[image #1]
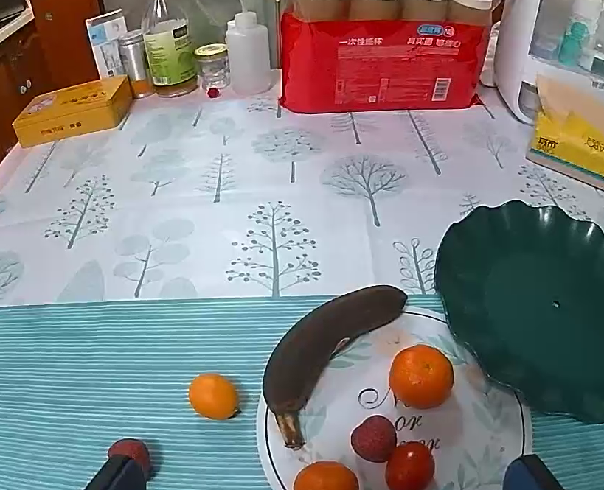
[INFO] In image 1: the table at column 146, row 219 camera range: 0.47 meters
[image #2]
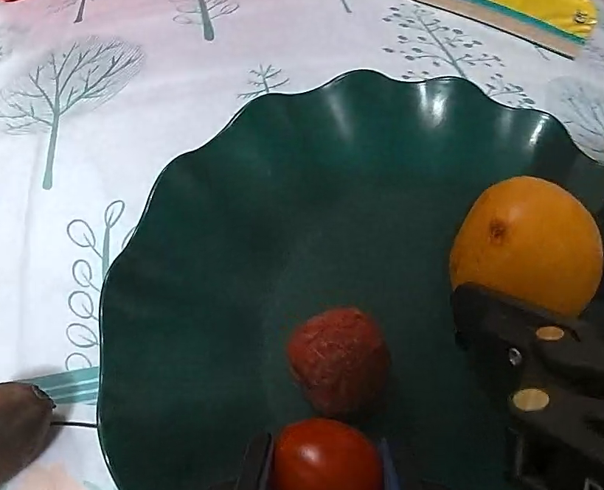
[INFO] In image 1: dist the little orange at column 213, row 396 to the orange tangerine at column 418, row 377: 0.14 meters
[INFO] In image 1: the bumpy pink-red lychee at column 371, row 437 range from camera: 0.27 meters
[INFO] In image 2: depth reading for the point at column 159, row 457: 0.11 meters
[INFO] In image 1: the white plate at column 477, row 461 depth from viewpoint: 0.27 meters
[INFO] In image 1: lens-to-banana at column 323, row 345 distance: 0.32 meters
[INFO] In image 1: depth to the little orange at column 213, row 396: 0.29 meters
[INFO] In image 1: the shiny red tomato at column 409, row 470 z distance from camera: 0.25 meters
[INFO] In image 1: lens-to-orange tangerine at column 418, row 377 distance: 0.29 meters
